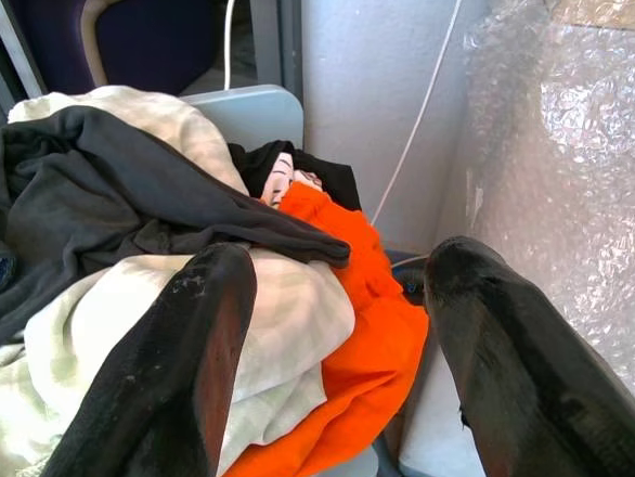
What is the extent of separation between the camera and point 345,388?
0.801 ft

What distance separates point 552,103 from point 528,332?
25.3 centimetres

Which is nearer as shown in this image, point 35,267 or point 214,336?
point 214,336

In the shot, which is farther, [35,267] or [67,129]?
[67,129]

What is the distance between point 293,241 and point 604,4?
210 millimetres

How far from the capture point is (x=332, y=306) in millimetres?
234

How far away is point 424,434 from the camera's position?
0.644m

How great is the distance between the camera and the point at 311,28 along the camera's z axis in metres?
0.839

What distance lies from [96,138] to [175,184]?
0.215 ft

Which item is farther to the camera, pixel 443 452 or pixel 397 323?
pixel 443 452

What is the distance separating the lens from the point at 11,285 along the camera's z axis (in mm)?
229

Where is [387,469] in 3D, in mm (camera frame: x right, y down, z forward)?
(124, 411, 776)

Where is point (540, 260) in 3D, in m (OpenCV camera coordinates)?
(0.159, 0.016, 0.314)

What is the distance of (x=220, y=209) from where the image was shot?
26.8 centimetres

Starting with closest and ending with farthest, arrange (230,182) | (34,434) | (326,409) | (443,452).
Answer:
(34,434) < (326,409) < (230,182) < (443,452)

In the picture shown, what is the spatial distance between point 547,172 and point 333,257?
0.499 ft

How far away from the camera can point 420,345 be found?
10.75 inches

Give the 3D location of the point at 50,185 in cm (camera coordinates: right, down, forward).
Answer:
(-16.3, -3.2, 26.7)

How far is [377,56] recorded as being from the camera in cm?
84.5

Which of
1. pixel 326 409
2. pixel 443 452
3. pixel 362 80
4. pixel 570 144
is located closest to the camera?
pixel 326 409

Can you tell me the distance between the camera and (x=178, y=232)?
27.5 centimetres

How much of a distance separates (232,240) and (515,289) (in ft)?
0.693

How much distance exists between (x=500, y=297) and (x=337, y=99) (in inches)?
34.93
